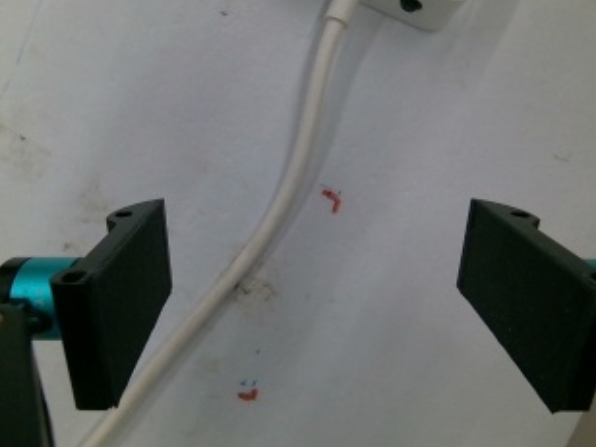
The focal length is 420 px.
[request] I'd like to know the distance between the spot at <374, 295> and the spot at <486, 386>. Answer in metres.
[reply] Somewhere around 0.066 meters.
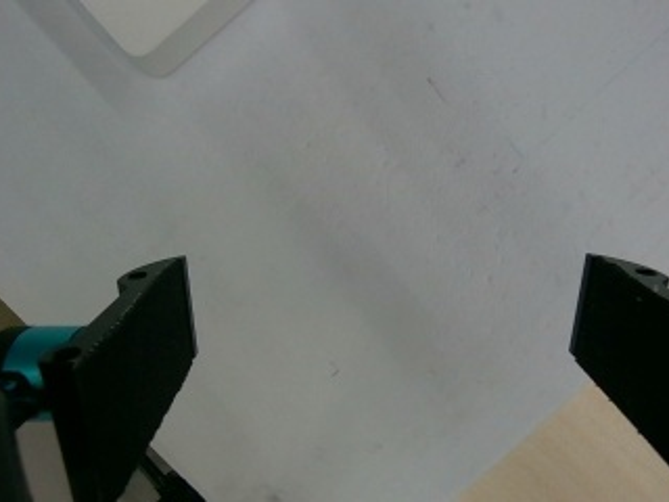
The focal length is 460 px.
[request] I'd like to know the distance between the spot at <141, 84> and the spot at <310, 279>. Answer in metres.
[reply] Somewhere around 0.128 meters.
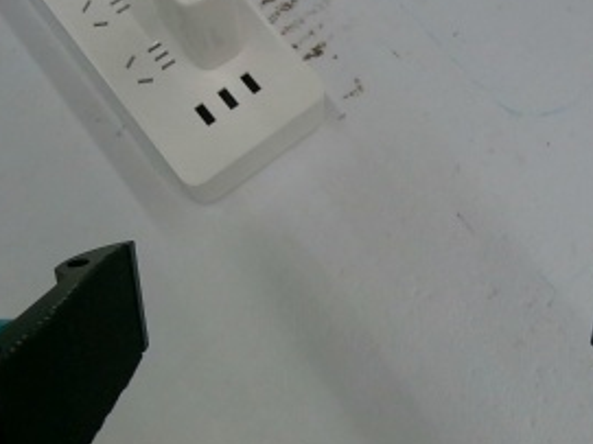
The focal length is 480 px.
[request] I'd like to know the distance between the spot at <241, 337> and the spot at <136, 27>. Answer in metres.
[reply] Somewhere around 0.168 meters.
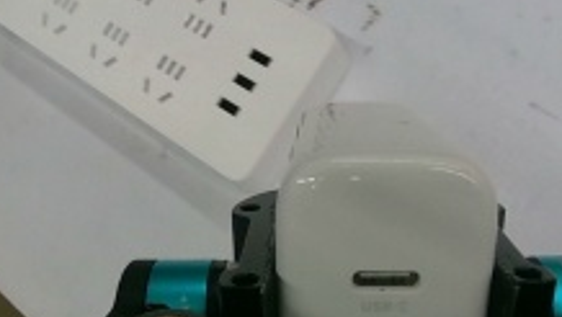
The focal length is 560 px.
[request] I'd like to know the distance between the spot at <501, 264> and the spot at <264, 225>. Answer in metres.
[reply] Somewhere around 0.039 meters.
